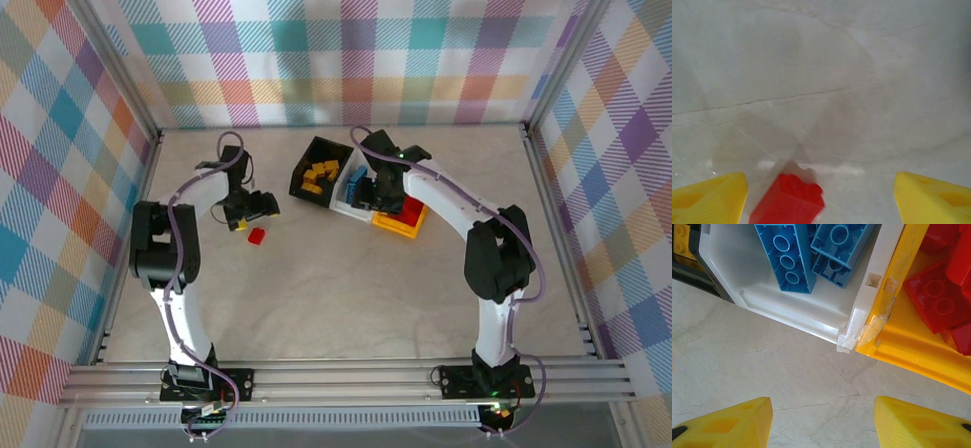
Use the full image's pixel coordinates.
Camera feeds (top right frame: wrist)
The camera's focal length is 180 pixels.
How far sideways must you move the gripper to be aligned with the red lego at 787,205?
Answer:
left 0.018 meters
